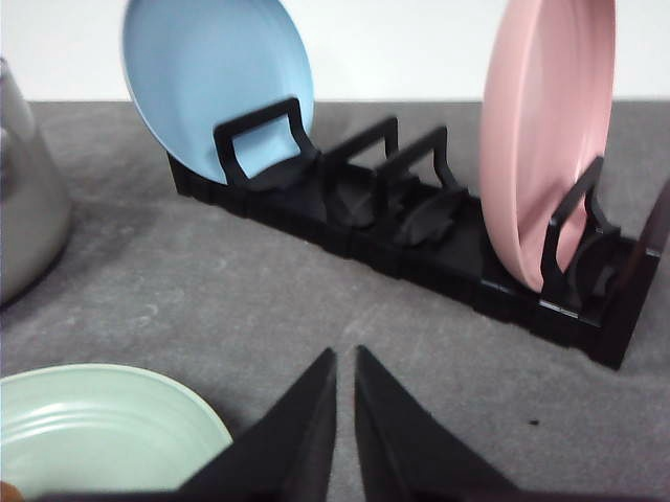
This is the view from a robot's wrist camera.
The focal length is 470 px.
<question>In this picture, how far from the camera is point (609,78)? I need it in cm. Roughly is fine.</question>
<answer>34 centimeters.</answer>
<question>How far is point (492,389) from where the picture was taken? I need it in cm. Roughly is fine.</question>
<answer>26 centimeters.</answer>
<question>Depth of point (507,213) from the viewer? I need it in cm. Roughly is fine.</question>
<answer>22 centimeters.</answer>
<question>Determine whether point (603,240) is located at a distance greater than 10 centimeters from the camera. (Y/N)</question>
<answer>Y.</answer>
